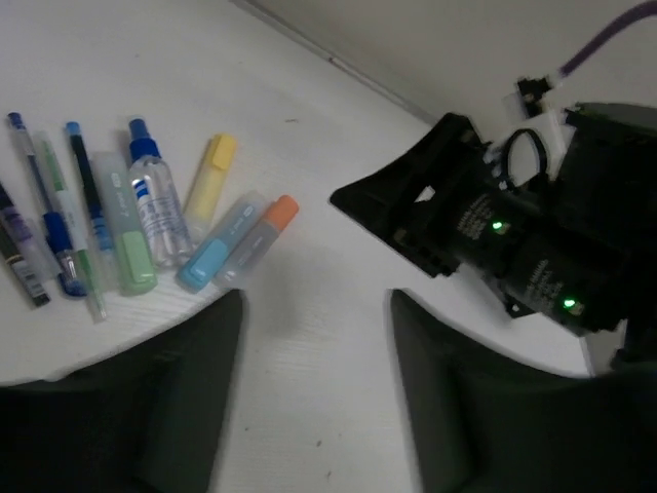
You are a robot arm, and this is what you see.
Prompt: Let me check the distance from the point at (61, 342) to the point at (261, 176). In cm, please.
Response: 23

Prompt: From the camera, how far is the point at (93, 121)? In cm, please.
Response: 34

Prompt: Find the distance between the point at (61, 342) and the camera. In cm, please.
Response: 27

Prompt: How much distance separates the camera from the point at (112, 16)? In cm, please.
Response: 38

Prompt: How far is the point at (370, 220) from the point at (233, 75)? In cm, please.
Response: 28

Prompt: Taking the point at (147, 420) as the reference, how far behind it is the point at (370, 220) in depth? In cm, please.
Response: 22

